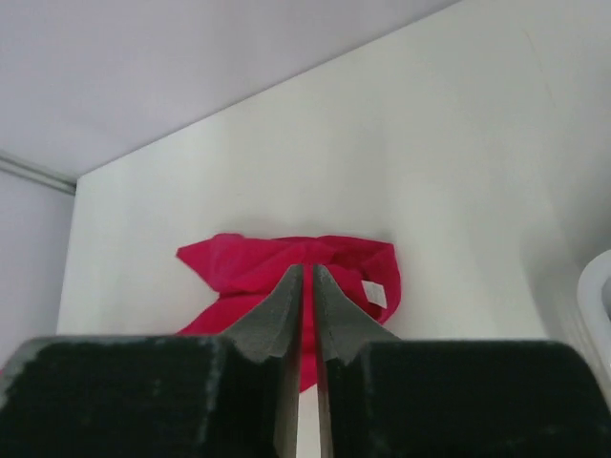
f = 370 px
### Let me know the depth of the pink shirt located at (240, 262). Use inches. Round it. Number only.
21

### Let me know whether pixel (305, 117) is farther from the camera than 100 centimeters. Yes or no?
no

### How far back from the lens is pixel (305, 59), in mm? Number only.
569

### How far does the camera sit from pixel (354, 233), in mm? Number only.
474

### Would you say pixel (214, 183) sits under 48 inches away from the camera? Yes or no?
yes

